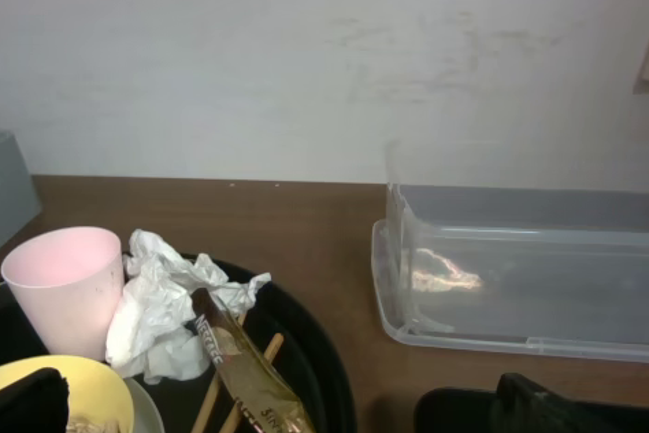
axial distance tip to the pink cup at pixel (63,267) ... 22 cm
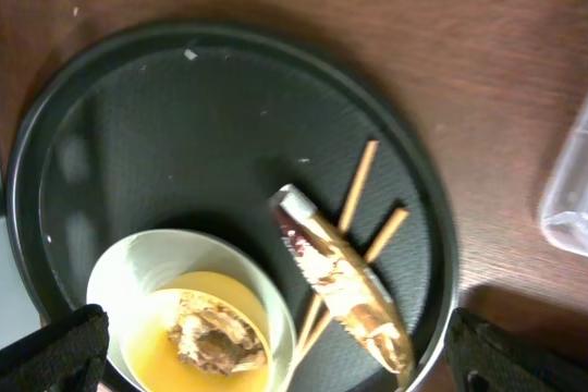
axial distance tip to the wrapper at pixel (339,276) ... 12 cm
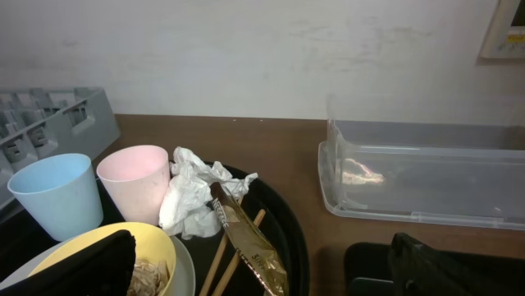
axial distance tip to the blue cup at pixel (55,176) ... 20 cm
